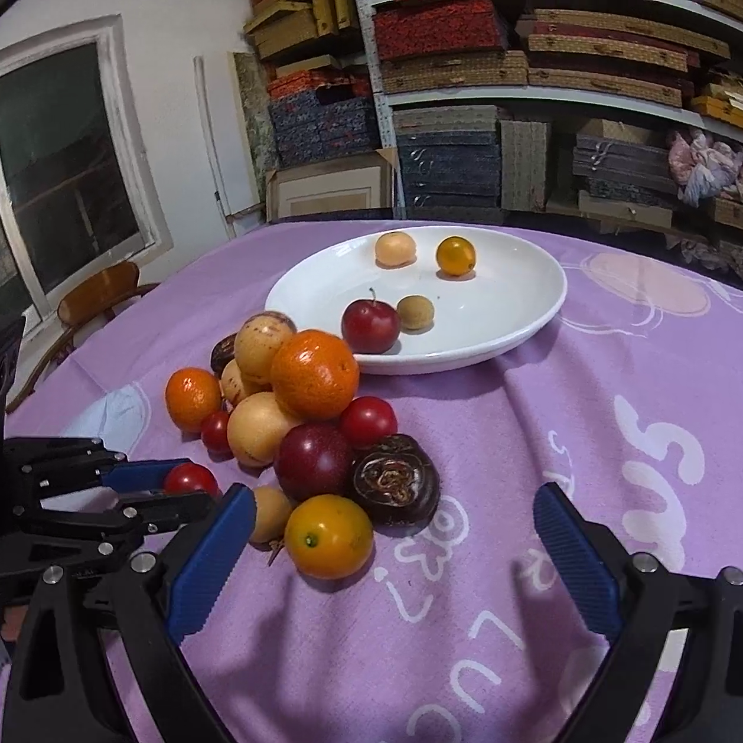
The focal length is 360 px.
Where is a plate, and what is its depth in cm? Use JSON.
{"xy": [486, 313], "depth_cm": 28.6}
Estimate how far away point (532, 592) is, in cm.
12.9
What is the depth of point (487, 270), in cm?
34.1
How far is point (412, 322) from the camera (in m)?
0.266
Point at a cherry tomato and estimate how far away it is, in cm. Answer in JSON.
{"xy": [187, 478], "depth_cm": 16.8}
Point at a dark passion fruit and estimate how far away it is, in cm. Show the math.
Location: (394, 484)
Edge pixels: (368, 450), (427, 523)
Size in pixels = sqrt((427 - 368)^2 + (523 - 450)^2) = 94 px
Physical size: about 4.5 cm
Depth = focal length * physical size / size in pixels = 360 * 4.5 / 94 = 17.2 cm
